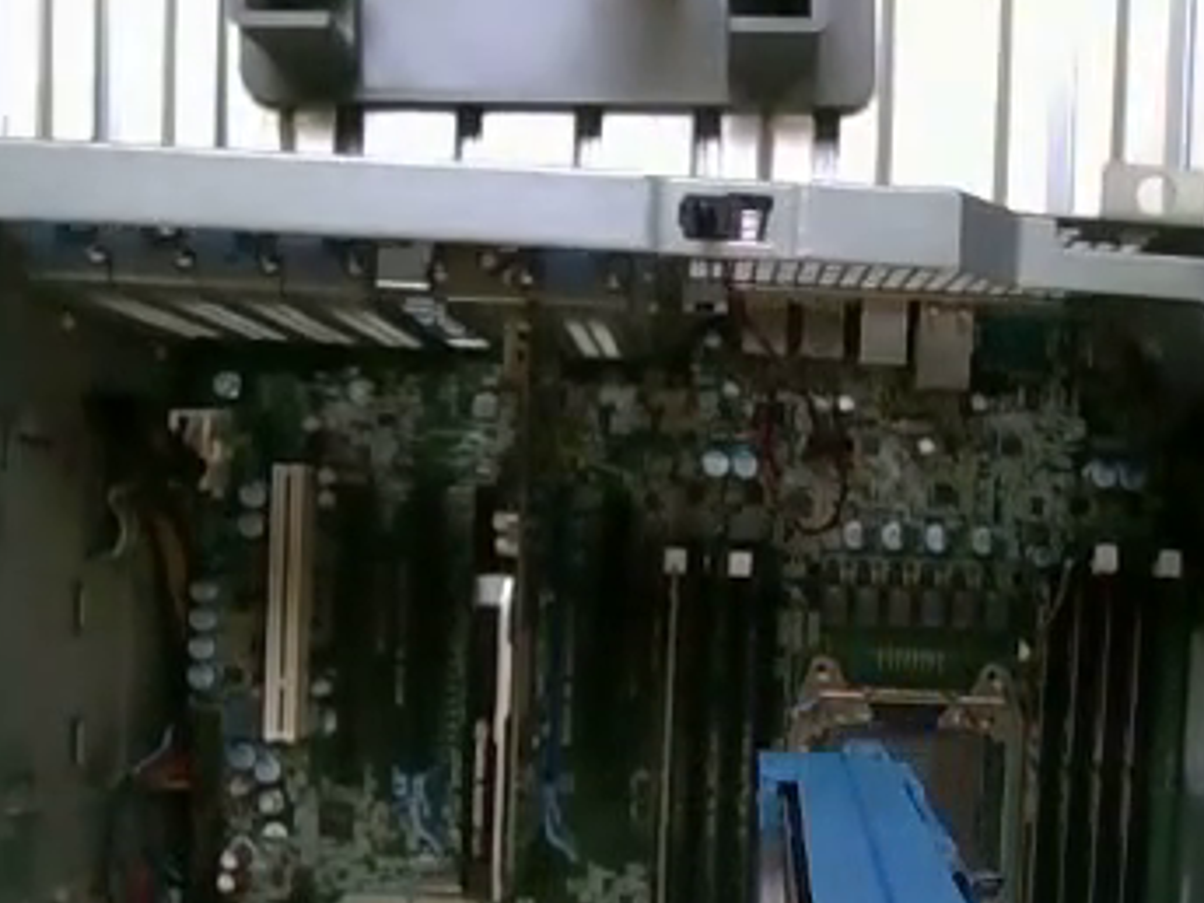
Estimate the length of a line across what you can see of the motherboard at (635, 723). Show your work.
Actual span ~ 30.3 cm
Edge pixels: (202, 764), (1136, 677)
Span in pixels = sqrt((1136 - 202)**2 + (764 - 677)**2) = 938 px
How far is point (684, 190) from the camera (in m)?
0.292
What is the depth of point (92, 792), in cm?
39.7
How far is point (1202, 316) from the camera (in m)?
0.326
